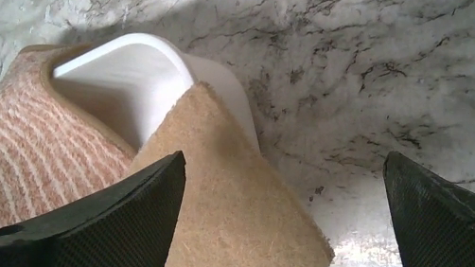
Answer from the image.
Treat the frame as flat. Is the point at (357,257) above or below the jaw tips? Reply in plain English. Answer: The point at (357,257) appears below the jaw tips in the frame.
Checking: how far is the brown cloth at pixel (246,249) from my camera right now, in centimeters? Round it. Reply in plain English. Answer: I'd say 15 centimeters.
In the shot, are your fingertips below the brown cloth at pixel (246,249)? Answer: No.
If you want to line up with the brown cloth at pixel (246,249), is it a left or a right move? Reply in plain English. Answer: Pretty sure it's left.
